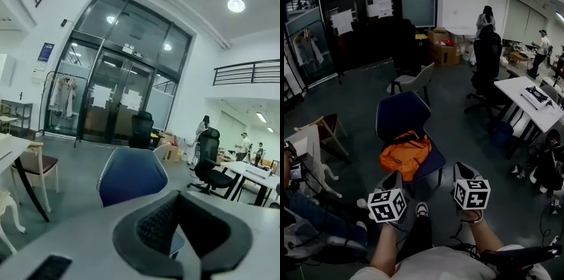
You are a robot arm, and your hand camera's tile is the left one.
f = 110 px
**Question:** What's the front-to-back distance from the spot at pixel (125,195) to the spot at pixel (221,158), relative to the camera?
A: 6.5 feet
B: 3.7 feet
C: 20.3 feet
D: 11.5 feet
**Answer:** D

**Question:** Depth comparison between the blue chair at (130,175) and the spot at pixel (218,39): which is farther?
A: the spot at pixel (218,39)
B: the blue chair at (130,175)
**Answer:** A

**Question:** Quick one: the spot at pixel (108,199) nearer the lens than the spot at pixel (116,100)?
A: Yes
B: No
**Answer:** A

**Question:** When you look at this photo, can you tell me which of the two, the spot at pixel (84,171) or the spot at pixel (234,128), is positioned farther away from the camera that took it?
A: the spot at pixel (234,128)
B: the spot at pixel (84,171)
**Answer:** A

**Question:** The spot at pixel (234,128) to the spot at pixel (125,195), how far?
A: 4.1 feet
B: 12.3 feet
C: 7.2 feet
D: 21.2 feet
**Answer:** D

